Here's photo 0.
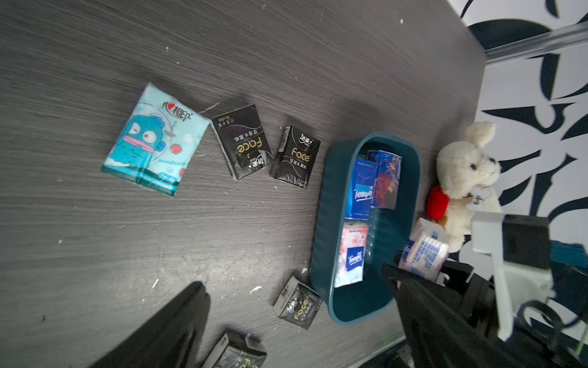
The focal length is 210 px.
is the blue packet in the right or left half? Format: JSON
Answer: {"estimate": "left"}
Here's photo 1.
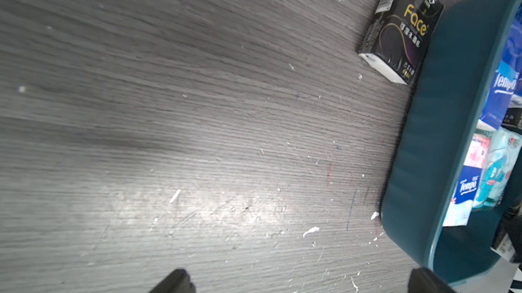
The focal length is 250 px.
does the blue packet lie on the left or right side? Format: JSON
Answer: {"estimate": "right"}
